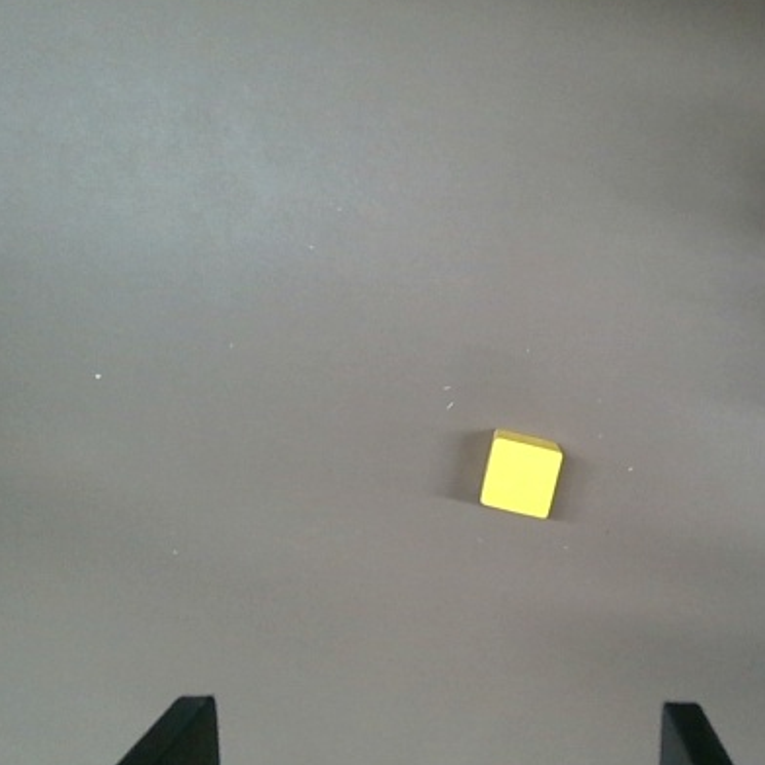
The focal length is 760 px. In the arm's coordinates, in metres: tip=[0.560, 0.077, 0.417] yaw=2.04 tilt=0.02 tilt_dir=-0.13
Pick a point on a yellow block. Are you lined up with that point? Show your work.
Yellow block: at (523, 463)
Going straight down, the gripper lands at: (482, 453)
Gap right in the image ≈ 0.030 m
Gap up in the image ≈ -0.002 m
Image right, in the arm's axes = (cos(yaw), sin(yaw)) = (cos(2.04), sin(2.04)) = (-0.452, 0.892)
Image up, in the arm's axes = (-sin(yaw), cos(yaw)) = (-0.892, -0.452)
Move = gap right × image right + gap up × image up = 0.030 × (-0.452, 0.892) + (-0.002) × (-0.892, -0.452) = (-0.012, 0.028) m
New position = tip + move = (0.560, 0.077) + (-0.012, 0.028) = (0.548, 0.105) m
Distance to move = √((-0.012)² + 0.028²) = 0.030 m
Lined up (within 0.02 m)? 0.030 ≥ 0.02, so no
